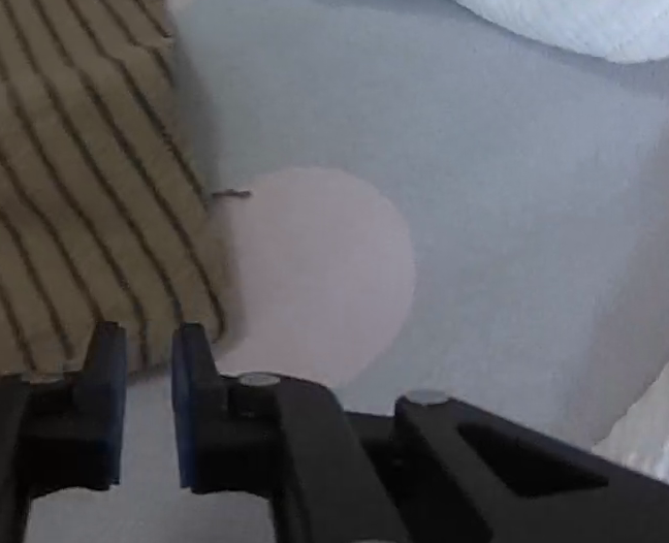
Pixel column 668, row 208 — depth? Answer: 250 millimetres.
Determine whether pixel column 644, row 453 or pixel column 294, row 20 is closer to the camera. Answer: Pixel column 644, row 453.
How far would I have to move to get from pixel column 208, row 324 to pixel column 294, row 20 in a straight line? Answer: 124 millimetres.
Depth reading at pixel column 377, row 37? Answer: 274 millimetres.
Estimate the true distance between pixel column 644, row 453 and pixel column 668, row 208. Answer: 93 millimetres.
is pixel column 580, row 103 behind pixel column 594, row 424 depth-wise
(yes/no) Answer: Yes.
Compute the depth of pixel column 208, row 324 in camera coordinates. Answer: 219 millimetres.
